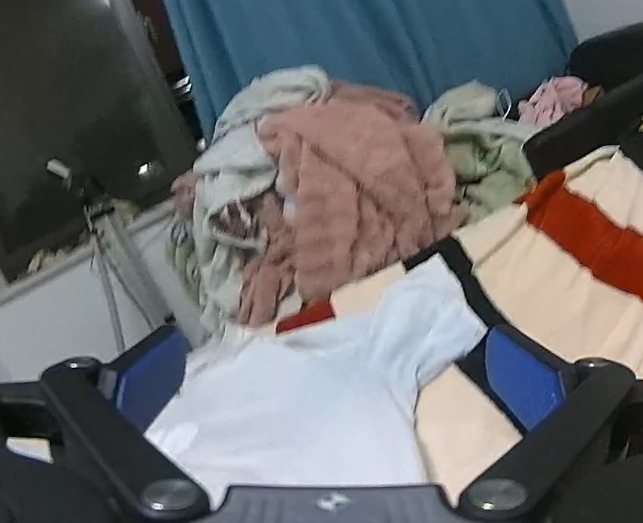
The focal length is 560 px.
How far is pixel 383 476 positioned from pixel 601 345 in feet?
0.737

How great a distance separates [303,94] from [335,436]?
3.732 ft

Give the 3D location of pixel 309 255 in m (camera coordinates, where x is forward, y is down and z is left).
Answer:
(1.293, -0.014, 0.028)

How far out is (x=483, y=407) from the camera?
48.2cm

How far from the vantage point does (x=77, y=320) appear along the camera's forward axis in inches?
74.42

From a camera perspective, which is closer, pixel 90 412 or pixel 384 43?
pixel 90 412

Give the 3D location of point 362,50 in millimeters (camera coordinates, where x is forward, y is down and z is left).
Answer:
(1809, -719, -140)

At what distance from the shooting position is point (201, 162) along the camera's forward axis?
4.911 ft

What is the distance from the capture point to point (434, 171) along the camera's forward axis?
1361 millimetres

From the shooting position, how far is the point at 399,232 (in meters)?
1.335

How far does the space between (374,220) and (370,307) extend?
1.897ft

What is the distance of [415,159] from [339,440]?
3.173 feet

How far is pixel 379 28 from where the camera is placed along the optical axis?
1811 mm

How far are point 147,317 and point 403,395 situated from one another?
4.104 ft

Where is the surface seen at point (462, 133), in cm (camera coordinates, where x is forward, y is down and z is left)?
(144.3, -34.0, -38.1)

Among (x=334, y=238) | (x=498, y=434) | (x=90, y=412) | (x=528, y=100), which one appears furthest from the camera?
(x=528, y=100)

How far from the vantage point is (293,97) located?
4.815ft

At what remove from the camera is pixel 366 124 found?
1.396 m

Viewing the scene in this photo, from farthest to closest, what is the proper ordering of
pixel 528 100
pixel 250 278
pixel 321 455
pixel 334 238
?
pixel 528 100
pixel 250 278
pixel 334 238
pixel 321 455

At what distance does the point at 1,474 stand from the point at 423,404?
1.684 feet

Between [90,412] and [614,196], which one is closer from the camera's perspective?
[90,412]

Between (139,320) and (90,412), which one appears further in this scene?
(139,320)

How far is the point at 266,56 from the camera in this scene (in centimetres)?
176.2
